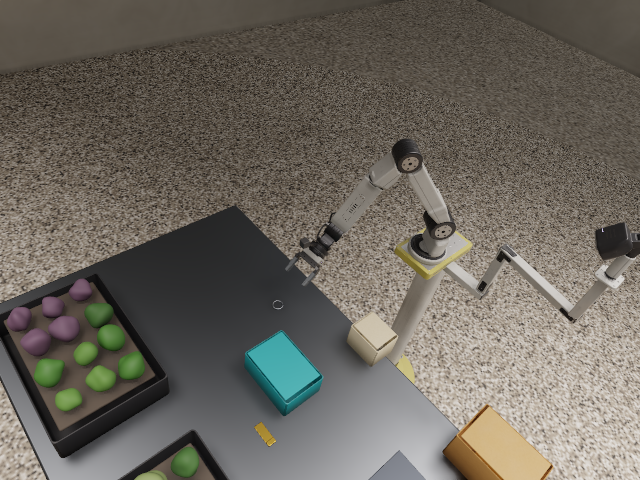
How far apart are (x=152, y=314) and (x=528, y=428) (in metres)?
1.93

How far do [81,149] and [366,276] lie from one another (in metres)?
2.17

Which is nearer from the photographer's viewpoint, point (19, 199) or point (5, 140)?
point (19, 199)

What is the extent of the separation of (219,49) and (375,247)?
9.272ft

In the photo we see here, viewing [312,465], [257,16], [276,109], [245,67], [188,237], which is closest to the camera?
[312,465]

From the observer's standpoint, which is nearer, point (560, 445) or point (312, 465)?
point (312, 465)

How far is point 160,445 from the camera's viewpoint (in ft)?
4.13

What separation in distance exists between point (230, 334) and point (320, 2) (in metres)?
5.08

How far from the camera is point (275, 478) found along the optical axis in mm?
1247

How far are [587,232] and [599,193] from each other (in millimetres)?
601

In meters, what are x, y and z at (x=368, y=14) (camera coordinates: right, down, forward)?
(0.603, -2.804, 5.958)

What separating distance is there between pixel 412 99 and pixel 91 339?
155.46 inches

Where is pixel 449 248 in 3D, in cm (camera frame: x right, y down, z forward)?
(46.2, 3.0, 171.1)

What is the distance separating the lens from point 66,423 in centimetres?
116.8

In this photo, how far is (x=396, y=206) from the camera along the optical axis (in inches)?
135.32

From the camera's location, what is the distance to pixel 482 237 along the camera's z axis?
10.978 feet

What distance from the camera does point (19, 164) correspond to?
3.14 meters

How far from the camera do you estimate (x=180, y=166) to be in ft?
11.08

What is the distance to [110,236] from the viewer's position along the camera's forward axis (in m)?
2.83

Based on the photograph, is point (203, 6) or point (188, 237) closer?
point (188, 237)

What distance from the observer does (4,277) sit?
2.53 metres

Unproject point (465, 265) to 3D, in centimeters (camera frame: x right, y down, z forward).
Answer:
(94.9, 16.6, 312.6)

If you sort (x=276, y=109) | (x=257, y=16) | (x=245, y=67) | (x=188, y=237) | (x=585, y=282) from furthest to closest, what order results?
(x=257, y=16), (x=245, y=67), (x=276, y=109), (x=585, y=282), (x=188, y=237)
